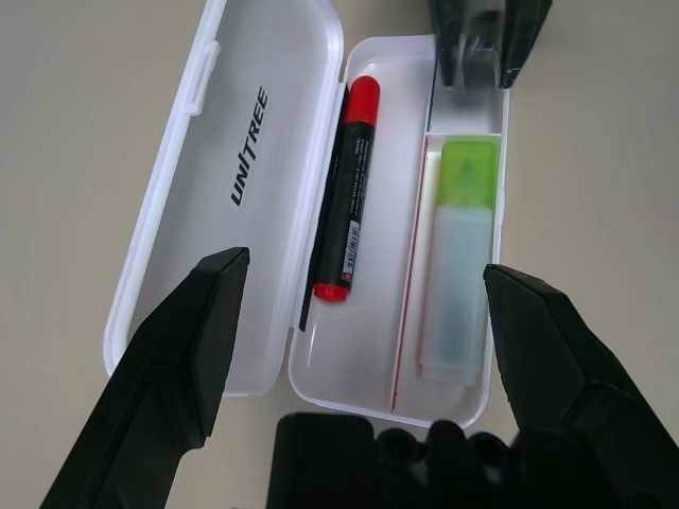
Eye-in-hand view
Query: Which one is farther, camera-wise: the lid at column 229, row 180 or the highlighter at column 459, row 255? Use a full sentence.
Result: Comparing how far the lid at column 229, row 180 and the highlighter at column 459, row 255 are from the camera, the farther is the highlighter.
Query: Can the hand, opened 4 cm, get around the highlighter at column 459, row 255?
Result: yes
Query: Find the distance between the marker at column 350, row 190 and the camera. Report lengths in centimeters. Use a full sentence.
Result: The marker at column 350, row 190 has a depth from the camera of 20.8 cm.
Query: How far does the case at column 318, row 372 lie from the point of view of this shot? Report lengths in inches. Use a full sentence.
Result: The camera sees the case at column 318, row 372 at a depth of 7.7 in.
